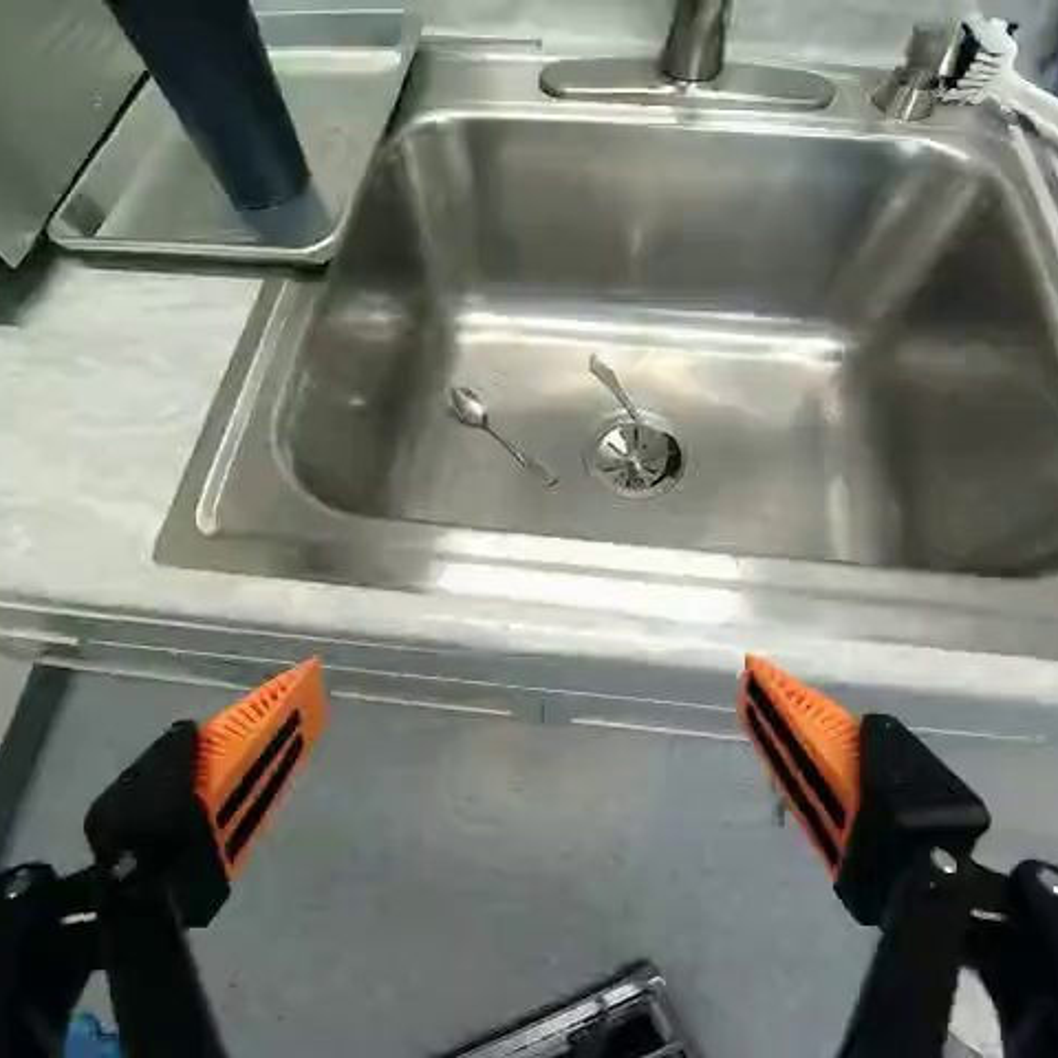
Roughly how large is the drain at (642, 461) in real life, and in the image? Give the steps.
Actual size ≈ 10.2 cm
Edge pixels: (600, 430), (674, 485)
Size in pixels = √((674 − 600)² + (485 − 430)²) = 92 px
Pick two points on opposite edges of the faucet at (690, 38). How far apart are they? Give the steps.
Actual size ≈ 4.4 cm
Edge pixels: (669, 36), (724, 43)
Size in pixels = √((724 − 669)² + (43 − 36)²) = 55 px
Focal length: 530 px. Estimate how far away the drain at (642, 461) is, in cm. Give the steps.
Distance = focal length × actual size / size in pixels = 530 × 10.2 / 92 = 58.8 cm
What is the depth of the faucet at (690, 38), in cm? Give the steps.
Distance = focal length × actual size / size in pixels = 530 × 4.4 / 55 = 42.4 cm
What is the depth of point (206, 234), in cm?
39.7
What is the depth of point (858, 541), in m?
0.526
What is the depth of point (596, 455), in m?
0.576
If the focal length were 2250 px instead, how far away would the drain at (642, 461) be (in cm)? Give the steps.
Distance = focal length × actual size / size in pixels = 2250 × 10.2 / 92 = 249.5 cm
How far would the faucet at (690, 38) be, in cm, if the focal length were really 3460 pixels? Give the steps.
Distance = focal length × actual size / size in pixels = 3460 × 4.4 / 55 = 276.8 cm
